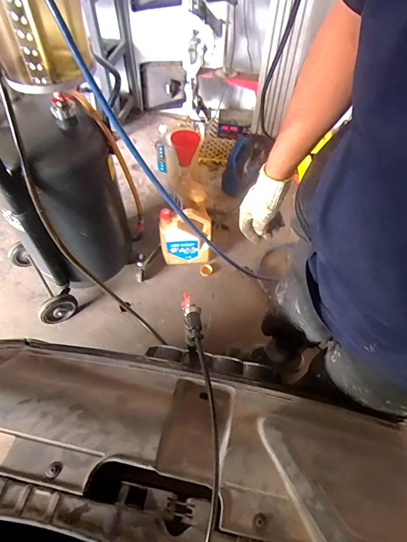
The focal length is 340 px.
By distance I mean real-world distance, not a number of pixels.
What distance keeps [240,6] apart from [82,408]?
6.345ft

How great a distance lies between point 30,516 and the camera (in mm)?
436

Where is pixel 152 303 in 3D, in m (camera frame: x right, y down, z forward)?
(-0.212, 0.134, 1.424)

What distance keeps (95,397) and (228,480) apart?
239 mm

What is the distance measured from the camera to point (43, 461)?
0.481 m

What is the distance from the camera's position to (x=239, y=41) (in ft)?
5.763

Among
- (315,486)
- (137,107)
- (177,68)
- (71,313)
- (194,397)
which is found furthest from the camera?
(137,107)

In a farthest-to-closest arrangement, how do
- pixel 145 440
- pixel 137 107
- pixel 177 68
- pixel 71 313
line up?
pixel 137 107 → pixel 177 68 → pixel 71 313 → pixel 145 440

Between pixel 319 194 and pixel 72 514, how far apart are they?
1.674ft

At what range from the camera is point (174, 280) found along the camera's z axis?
1473 millimetres

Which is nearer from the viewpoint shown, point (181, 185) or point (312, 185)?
point (312, 185)

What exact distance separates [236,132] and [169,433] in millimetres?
1790

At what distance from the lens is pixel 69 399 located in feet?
1.798

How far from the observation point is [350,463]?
48.1 cm

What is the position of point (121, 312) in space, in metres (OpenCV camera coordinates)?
(-0.331, 0.169, 1.400)

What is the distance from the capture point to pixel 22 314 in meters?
1.449

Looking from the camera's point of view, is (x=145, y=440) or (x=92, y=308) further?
(x=92, y=308)

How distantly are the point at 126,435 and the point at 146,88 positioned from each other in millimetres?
1799

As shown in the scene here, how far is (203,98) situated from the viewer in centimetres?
190.7

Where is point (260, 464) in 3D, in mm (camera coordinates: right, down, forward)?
(81, 272, 484)

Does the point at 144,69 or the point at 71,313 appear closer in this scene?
the point at 71,313

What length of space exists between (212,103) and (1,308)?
152.7 cm

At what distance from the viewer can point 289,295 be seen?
700 millimetres
